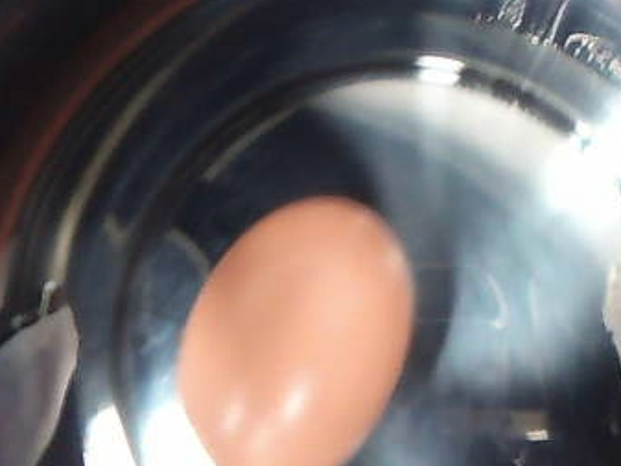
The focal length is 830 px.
fingertips to the brown egg (mm) = 8 to the left, 10 down, 10 forward
